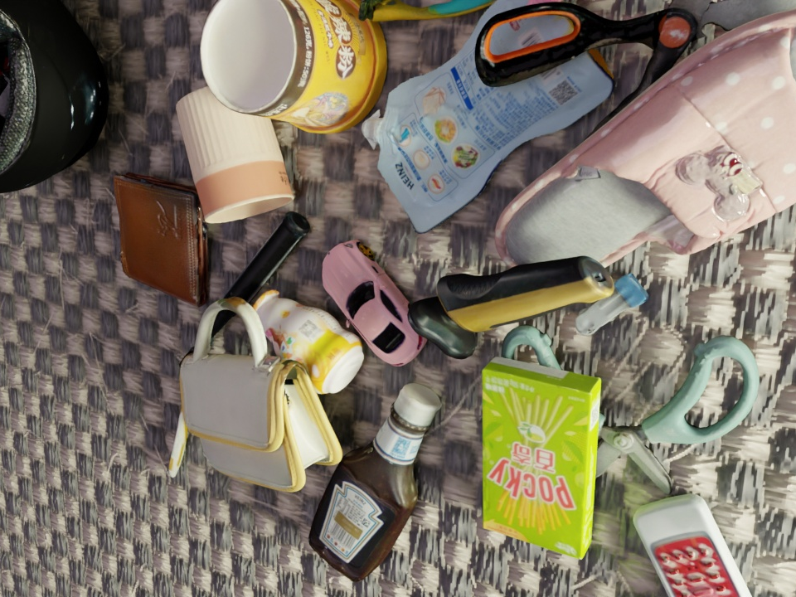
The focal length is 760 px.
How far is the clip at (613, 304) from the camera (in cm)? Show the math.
Edges: (575, 328), (643, 286)
Physical size across the line of sight ≈ 5.9 cm
Size in pixels = √((643 - 575)² + (328 - 286)²) = 80 px
Distance = focal length · physical size / size in pixels = 760 · 5.9 / 80 = 56.0 cm
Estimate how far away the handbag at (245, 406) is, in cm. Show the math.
Edges: (243, 299), (243, 481)
Physical size across the line of sight ≈ 16.6 cm
Size in pixels = 481 - 299 = 182 px
Distance = focal length · physical size / size in pixels = 760 · 16.6 / 182 = 69.3 cm
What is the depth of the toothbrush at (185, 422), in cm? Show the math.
Edges: (207, 336), (171, 477)
Physical size across the line of sight ≈ 15.5 cm
Size in pixels = √((207 - 171)² + (477 - 336)²) = 146 px
Distance = focal length · physical size / size in pixels = 760 · 15.5 / 146 = 80.7 cm
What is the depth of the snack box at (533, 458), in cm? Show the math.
Edges: (541, 365), (528, 543)
Physical size across the line of sight ≈ 14.0 cm
Size in pixels = √((541 - 528)² + (543 - 365)²) = 178 px
Distance = focal length · physical size / size in pixels = 760 · 14.0 / 178 = 59.8 cm
